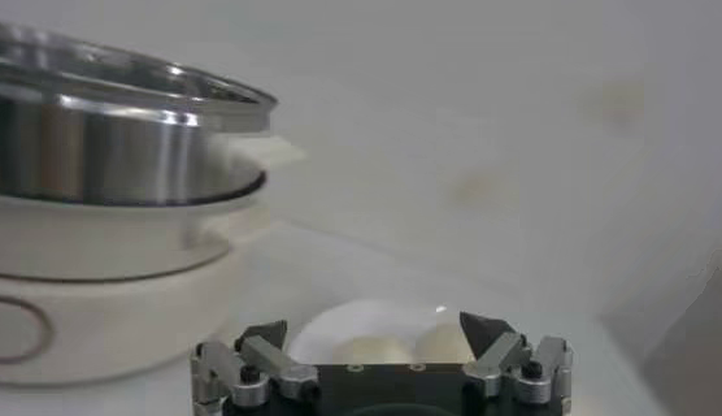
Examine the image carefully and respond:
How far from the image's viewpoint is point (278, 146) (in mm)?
341

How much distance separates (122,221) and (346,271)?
1.246 ft

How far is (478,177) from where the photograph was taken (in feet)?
2.270

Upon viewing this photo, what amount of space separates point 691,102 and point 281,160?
63.0cm

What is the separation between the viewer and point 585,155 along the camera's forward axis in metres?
0.663

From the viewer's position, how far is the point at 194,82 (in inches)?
19.19

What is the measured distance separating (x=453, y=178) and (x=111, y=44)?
2.059 ft

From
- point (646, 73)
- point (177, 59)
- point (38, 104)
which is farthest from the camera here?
point (177, 59)

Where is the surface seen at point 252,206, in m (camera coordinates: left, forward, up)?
(0.092, 0.362, 0.001)

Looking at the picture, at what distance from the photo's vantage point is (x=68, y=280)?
0.276 m

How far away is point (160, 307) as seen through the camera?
0.319 metres

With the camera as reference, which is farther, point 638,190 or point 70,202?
point 638,190

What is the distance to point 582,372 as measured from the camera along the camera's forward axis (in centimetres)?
53.8

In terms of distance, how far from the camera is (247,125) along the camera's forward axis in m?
0.330

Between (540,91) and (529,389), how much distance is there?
60.1cm

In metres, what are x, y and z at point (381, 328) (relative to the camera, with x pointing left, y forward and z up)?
(-0.022, 0.472, -0.134)

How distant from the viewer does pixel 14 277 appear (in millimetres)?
267

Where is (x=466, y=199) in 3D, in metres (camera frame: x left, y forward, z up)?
(-0.172, 0.701, 0.013)

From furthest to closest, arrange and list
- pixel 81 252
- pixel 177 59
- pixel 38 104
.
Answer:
pixel 177 59
pixel 81 252
pixel 38 104

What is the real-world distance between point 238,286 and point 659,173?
2.081 feet

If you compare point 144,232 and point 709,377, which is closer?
point 144,232

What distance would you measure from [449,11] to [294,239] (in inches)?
16.46
